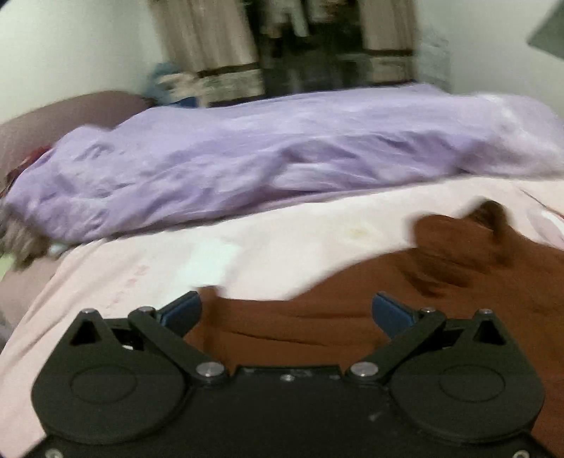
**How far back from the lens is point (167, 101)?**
~1.88 metres.

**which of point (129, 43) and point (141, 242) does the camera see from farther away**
Point (129, 43).

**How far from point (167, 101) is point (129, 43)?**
~0.82 metres.

